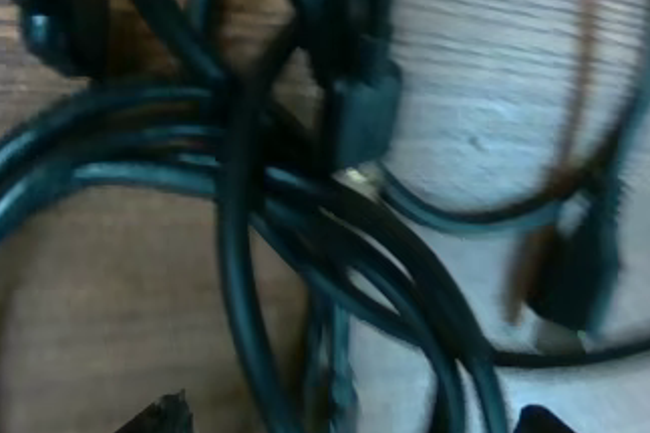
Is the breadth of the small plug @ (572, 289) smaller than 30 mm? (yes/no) yes
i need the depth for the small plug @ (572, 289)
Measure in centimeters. approximately 18.0 cm
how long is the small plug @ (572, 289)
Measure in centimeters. approximately 4.4 cm
